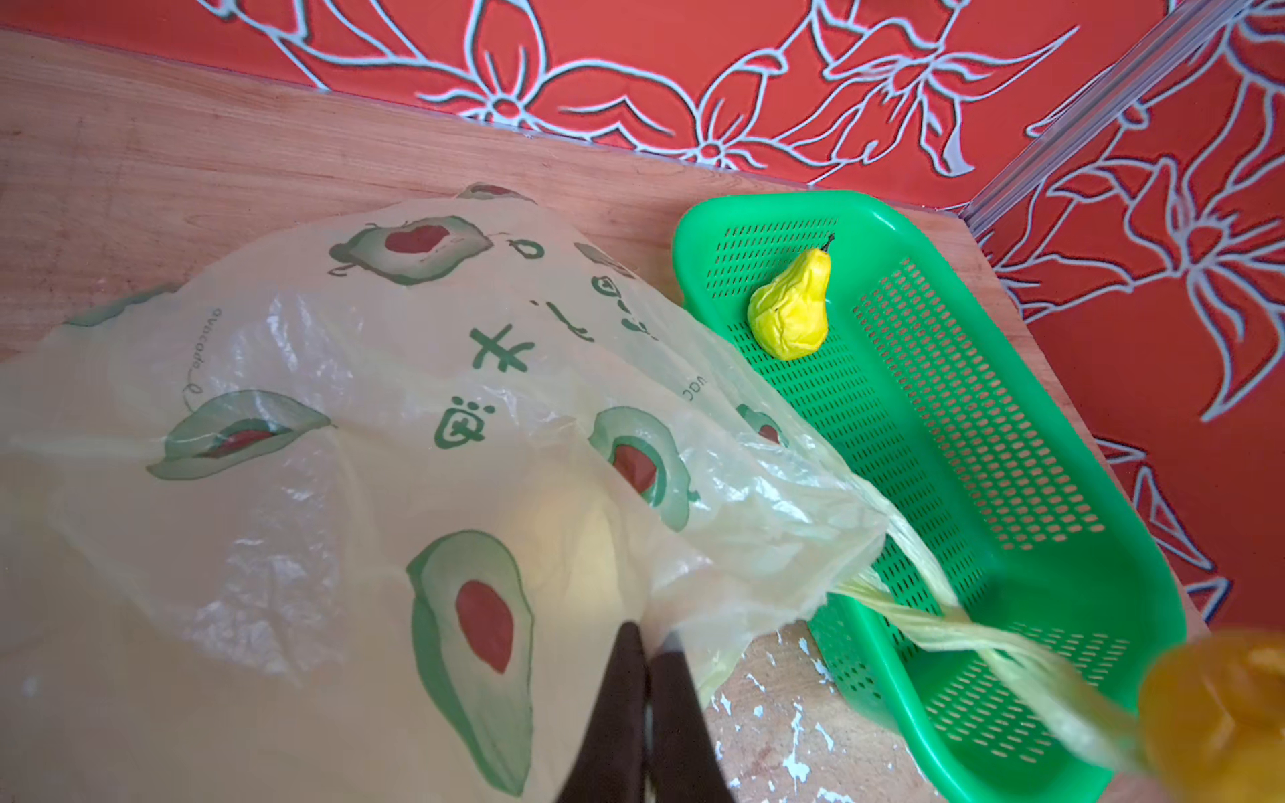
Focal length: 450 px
Identify the bright yellow pear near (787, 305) and give its position relative to the camera as x, y, z in cm, using the axes x right, y down, z forward.
(11.3, -6.4, 37.1)

